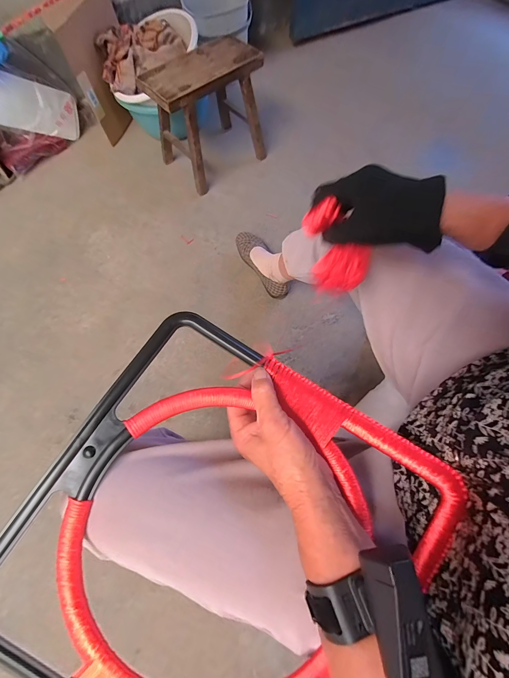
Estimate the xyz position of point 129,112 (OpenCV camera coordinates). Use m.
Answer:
(-0.479, -0.869, 1.153)

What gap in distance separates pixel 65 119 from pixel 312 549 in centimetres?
160.8

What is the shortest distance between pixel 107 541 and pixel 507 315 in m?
0.49

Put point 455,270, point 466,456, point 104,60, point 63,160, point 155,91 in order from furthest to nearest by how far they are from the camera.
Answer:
point 63,160 > point 104,60 > point 155,91 > point 455,270 > point 466,456

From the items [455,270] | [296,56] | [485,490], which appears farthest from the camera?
[296,56]

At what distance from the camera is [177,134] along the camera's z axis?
106.4cm

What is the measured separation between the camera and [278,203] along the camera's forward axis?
42.41 inches

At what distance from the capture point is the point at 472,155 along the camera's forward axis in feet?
4.64

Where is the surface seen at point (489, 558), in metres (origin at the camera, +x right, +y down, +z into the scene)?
(0.153, 0.143, 0.195)

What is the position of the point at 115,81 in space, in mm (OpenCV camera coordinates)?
(-498, -924, 1079)

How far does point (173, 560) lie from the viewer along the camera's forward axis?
258 millimetres

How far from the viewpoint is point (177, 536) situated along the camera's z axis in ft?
0.84

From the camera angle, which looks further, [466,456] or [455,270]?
[455,270]

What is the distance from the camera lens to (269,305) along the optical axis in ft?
3.06

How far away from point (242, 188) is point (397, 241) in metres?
0.92

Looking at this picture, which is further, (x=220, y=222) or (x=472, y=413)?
(x=220, y=222)

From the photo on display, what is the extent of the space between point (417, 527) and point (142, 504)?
24.6 centimetres

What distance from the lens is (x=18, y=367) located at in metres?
0.88

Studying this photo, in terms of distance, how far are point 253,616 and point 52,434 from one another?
761 millimetres

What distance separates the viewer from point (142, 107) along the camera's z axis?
105.5 cm

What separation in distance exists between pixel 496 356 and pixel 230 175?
1095 millimetres

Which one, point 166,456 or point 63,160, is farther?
point 63,160

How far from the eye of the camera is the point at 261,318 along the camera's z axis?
917 mm
